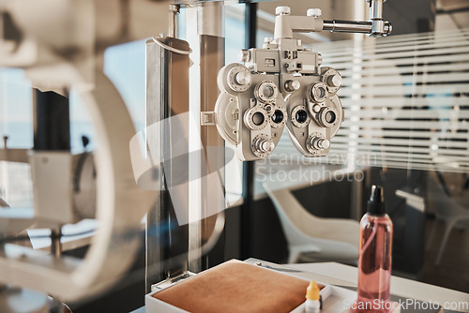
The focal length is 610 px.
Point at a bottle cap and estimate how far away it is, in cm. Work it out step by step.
Pixel: (376, 201)
Opposite edges: (376, 215), (377, 186)
Apparent size = sqrt((377 - 376)^2 + (215 - 186)^2) = 29 px
Actual size ≈ 4.8 cm
Distance = focal length * actual size / apparent size = 610 * 4.8 / 29 = 101.0 cm
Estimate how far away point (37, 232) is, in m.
1.157
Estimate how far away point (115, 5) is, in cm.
134.4
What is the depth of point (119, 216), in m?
1.422
